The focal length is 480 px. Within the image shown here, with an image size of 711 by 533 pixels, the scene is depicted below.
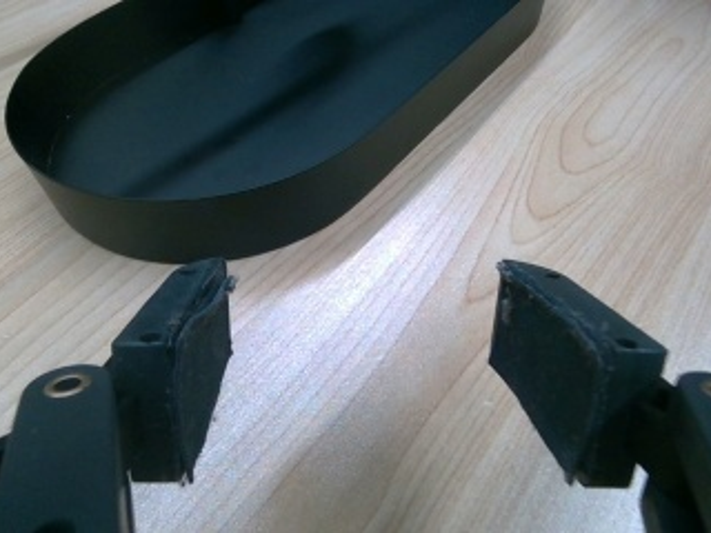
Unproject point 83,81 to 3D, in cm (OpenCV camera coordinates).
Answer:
(-12.7, -8.6, 21.3)

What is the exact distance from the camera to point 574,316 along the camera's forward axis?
0.08 metres

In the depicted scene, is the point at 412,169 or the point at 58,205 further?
the point at 412,169

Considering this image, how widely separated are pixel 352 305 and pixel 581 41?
0.20 meters

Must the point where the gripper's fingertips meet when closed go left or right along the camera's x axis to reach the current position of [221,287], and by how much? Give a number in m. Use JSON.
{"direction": "left", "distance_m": 0.027}

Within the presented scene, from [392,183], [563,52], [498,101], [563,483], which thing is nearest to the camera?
[563,483]

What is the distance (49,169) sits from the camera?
0.624 ft

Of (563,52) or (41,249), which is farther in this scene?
(563,52)

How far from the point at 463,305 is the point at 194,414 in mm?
99

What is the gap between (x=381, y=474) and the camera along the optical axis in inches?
4.87

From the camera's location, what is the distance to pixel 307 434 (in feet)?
0.42

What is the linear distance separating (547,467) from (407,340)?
0.05 meters

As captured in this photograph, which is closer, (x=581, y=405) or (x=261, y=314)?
(x=581, y=405)

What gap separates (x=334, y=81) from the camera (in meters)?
0.23

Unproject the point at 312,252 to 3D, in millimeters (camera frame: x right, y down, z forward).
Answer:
(-15, -5, 168)

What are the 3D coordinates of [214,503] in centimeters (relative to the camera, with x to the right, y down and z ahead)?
(-3.6, 6.0, 11.8)

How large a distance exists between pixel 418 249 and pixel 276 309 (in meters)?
0.05

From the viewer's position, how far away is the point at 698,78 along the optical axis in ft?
0.76

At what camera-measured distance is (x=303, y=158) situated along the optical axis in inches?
7.70

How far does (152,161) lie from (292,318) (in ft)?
0.32

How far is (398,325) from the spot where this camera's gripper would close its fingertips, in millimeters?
40

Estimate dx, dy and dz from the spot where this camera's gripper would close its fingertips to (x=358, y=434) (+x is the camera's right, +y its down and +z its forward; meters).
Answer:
(0.001, 0.037, 0.016)

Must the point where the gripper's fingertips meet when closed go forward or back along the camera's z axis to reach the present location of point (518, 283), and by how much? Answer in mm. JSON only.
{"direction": "back", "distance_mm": 23}

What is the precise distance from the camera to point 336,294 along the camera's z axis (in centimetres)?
15.7

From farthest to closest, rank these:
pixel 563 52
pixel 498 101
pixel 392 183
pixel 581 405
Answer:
pixel 563 52 > pixel 498 101 > pixel 392 183 > pixel 581 405

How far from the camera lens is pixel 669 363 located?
143 mm
